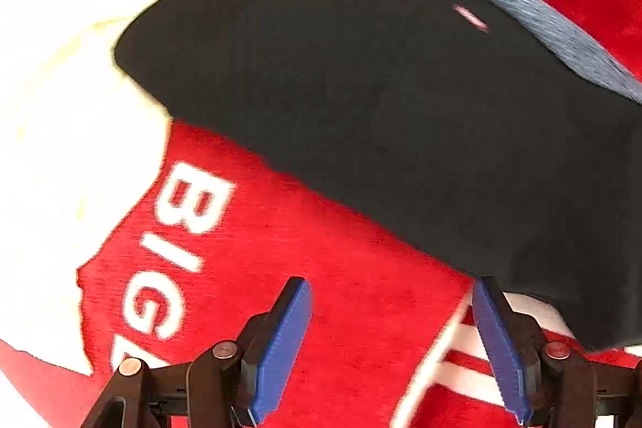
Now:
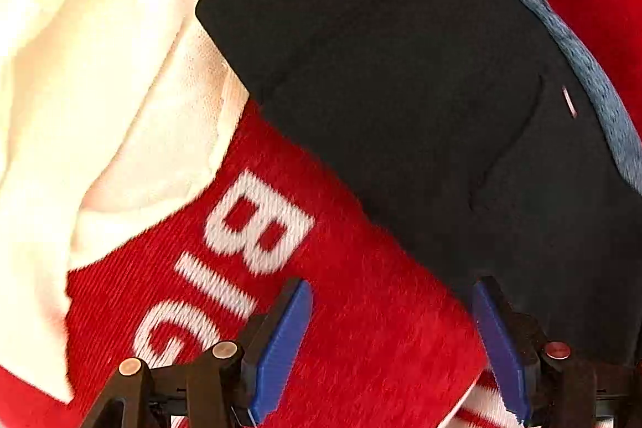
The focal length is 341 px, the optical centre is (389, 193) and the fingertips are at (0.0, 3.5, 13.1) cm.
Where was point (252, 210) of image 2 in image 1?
[187, 187]
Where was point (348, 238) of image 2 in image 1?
[263, 191]
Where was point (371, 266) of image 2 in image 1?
[289, 211]
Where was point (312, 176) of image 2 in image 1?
[228, 151]
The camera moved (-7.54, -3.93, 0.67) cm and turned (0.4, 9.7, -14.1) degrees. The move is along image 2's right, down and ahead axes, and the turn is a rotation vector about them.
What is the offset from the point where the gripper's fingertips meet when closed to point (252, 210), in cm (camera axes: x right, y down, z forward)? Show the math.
In image 1: (187, 187)
Lens distortion: too large to triangulate
Depth by eye ≈ 13.9 cm
Right of the camera ≈ -5.9 cm
Down from the camera ≈ 0.7 cm
Offset = (right, down, depth) - fingertips = (-5.9, 0.7, 13.9) - (0.0, 3.5, 13.1) = (-5.9, -2.8, 0.8) cm
Between the fingers? no
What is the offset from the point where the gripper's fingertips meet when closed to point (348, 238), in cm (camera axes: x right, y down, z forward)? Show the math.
In image 1: (263, 191)
Lens distortion: small
Corrected for the turn = (263, 191) rotated by (-0.4, -9.7, 14.1) degrees = (197, 153)
Parallax in x = 197 - 348 = -151 px
Pixels from centre = 197 - 389 = -192 px
Depth = (focal length × move right - pixels from centre × move ahead) / parallax = (341 × (-7.54) - (-192) × 0.67) / (-151) = (-2571.14 - (-128.64)) / (-151) = -2442.5 / (-151) = 16.2 cm
Right of the camera = (x - centre x) × depth / focal length = (348 - 389) × 16.2 / 341 = -1.9 cm
Down from the camera = (y - centre y) × depth / focal length = (238 - 193) × 16.2 / 341 = 2.1 cm
Offset = (right, down, depth) - fingertips = (-1.9, 2.1, 16.2) - (0.0, 3.5, 13.1) = (-1.9, -1.4, 3.1) cm
Between the fingers? no
